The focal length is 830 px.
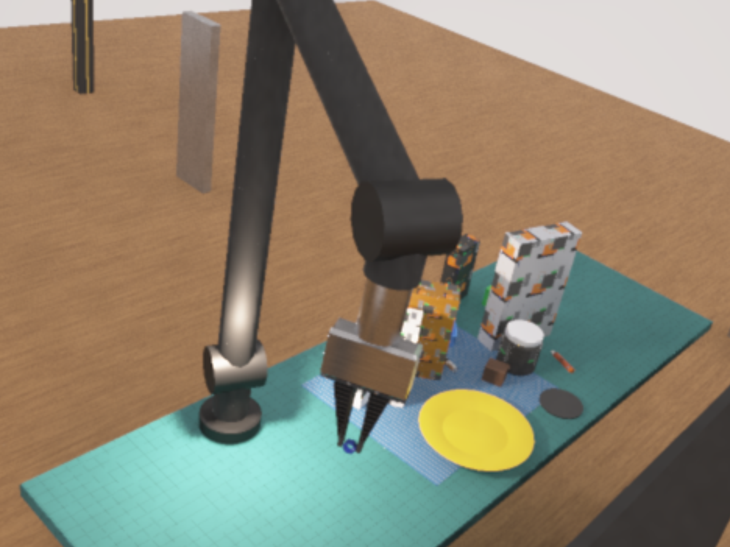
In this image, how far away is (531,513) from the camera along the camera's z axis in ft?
7.911

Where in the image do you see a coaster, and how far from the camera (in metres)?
[560, 404], 1.731 metres

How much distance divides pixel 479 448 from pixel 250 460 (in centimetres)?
43.3

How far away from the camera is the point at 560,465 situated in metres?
2.603

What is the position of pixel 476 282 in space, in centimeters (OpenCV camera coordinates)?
(28.8, 2.5, 212.0)

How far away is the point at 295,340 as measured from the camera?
2.970 m

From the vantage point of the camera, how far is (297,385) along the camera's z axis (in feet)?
5.493

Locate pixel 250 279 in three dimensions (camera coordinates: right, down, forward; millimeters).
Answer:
(-182, 10, 1336)

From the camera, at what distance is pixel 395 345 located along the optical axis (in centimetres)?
93.9

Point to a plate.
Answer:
(476,430)

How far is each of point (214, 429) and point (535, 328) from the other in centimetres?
72.8

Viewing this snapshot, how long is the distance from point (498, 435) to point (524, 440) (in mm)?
52

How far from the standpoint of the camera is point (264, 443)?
1524 millimetres

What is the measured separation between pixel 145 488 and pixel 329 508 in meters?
0.305

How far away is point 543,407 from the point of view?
1.716 metres

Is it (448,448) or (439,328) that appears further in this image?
(439,328)

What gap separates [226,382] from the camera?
1.439 meters

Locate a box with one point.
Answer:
(460, 264)

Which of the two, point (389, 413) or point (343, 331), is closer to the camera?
point (343, 331)
